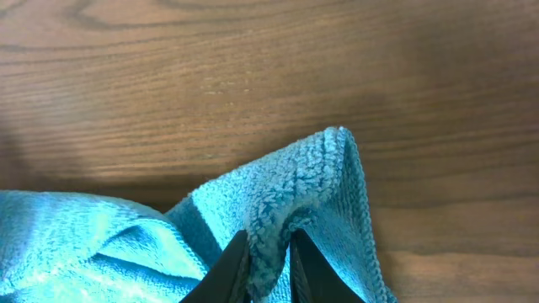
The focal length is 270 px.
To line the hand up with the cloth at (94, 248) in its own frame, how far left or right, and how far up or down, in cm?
9.8 centimetres left, 4.4 centimetres down
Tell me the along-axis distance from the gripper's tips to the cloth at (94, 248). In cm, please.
roughly 4.4 centimetres
